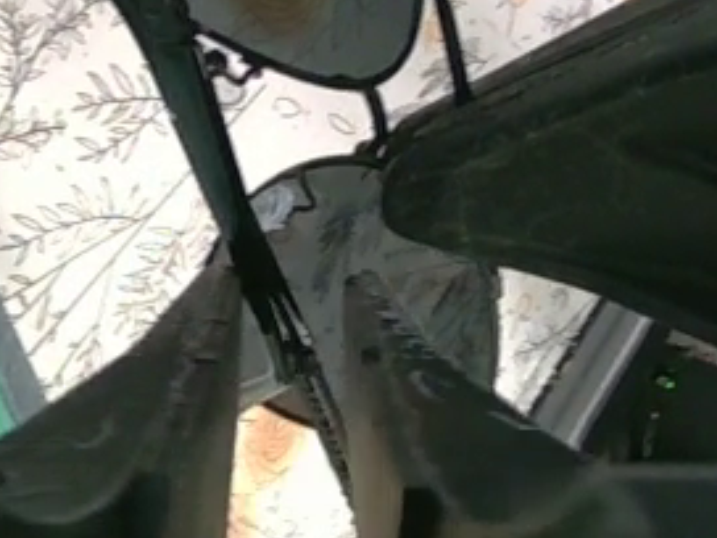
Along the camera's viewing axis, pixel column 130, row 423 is 8.8 cm out.
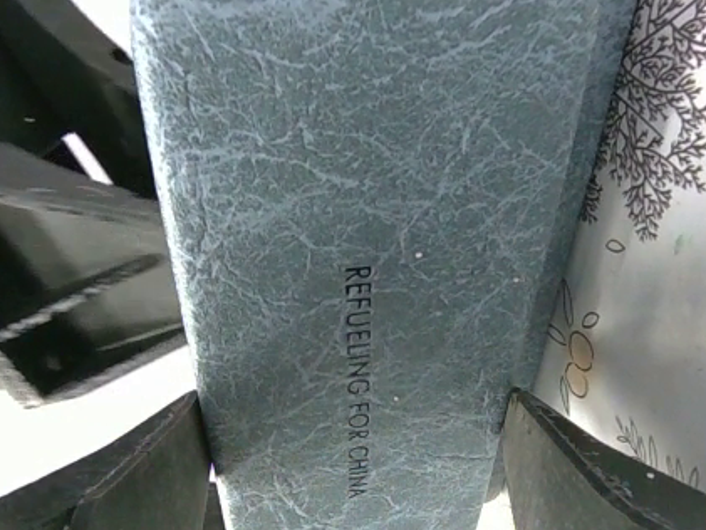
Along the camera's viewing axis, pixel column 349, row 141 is 10.1 cm out.
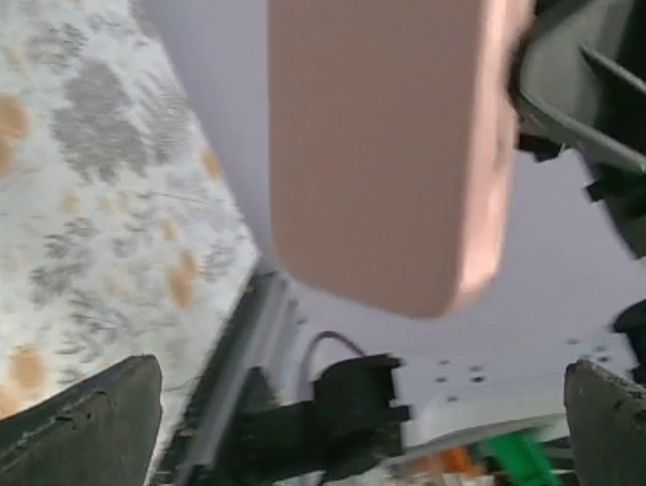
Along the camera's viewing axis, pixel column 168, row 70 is 76.2 cm out.
